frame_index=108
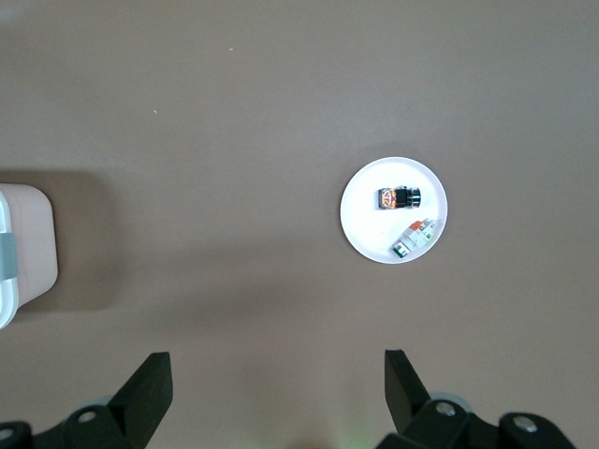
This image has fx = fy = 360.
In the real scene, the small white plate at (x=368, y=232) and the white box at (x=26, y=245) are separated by 548 mm, point to point.
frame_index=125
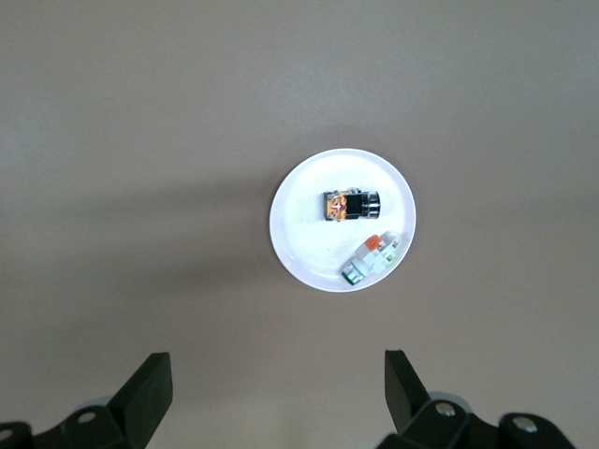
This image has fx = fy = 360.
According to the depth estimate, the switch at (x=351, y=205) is 439 mm from the camera.
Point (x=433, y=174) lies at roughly 469 mm from the camera.
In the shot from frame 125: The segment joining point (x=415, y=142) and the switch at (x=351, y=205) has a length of 117 mm.
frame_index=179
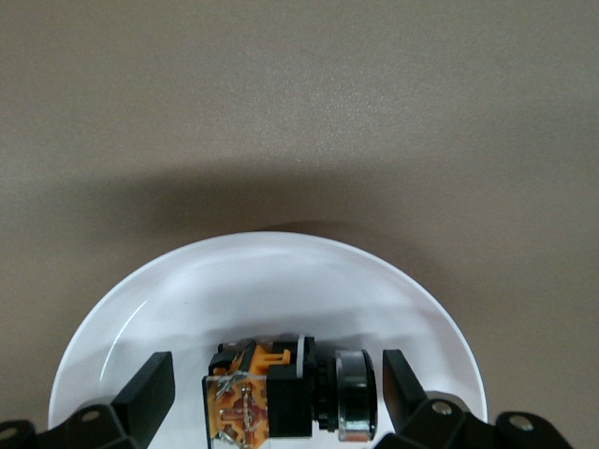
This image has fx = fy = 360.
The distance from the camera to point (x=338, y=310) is 158 mm.
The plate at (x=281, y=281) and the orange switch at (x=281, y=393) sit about 44 mm from each other.
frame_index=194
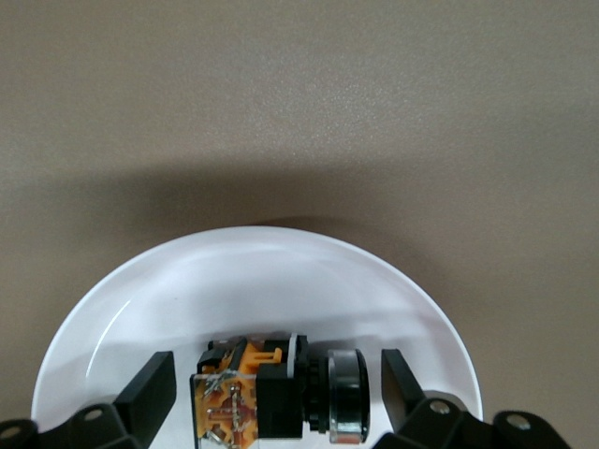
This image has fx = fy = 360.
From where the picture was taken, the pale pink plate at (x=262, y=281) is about 151 mm away.
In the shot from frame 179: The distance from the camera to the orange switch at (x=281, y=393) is 137 mm.
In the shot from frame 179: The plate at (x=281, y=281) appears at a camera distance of 153 mm.
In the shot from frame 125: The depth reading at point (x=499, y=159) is 470 mm.
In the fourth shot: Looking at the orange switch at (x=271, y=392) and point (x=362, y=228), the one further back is point (x=362, y=228).
